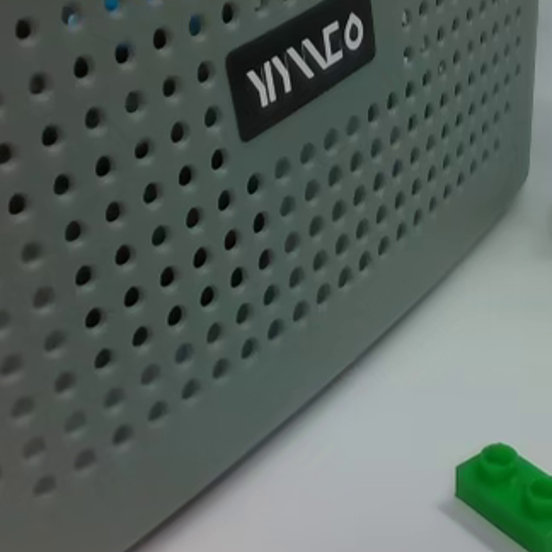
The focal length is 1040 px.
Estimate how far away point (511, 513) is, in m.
0.25
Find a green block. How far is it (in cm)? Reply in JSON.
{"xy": [522, 501], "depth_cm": 25.1}
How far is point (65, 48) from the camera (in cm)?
19.7
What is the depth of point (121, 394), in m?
0.23
